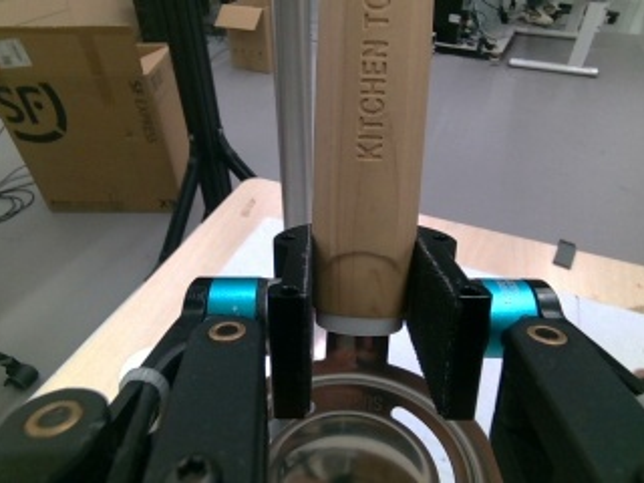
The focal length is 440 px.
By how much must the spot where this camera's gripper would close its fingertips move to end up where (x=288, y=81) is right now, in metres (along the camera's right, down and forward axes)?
(-0.026, -0.089, 0.109)

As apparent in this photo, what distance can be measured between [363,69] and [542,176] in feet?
6.370

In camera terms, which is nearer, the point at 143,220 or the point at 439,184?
the point at 143,220

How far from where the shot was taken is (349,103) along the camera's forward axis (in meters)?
0.075

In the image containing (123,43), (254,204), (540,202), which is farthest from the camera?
(540,202)

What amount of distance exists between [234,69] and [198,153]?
165.2 centimetres

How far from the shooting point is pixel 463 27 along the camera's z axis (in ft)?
9.825

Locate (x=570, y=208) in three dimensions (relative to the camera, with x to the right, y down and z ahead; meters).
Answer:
(0.921, -0.123, 1.620)

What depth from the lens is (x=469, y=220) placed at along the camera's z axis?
156.6 cm

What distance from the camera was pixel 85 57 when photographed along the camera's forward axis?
1.227 meters

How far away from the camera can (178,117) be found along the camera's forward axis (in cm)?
148.7

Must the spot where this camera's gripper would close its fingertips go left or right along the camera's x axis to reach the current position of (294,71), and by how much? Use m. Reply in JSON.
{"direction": "left", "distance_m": 0.022}

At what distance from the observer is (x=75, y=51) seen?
121.7cm

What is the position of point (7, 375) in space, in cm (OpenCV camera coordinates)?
(-80.2, 34.1, 109.5)

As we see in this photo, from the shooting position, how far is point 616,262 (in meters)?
0.538

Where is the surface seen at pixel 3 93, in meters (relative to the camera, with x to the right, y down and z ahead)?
(-0.965, -0.448, 1.301)

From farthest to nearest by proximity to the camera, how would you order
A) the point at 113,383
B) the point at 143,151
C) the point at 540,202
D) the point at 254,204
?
1. the point at 540,202
2. the point at 143,151
3. the point at 254,204
4. the point at 113,383

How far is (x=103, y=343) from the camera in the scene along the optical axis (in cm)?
45.0

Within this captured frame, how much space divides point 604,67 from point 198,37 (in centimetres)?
265.8

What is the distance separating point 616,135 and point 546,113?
338 mm

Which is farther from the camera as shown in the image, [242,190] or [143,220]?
[143,220]

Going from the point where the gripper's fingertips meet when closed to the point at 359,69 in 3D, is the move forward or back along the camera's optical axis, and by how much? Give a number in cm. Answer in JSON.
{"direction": "back", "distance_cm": 3.9}

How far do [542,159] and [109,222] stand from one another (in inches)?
69.18

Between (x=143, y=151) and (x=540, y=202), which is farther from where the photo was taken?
(x=540, y=202)

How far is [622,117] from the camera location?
7.162ft

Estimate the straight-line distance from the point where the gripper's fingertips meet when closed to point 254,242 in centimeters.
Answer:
44.2

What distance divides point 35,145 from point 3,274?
0.427m
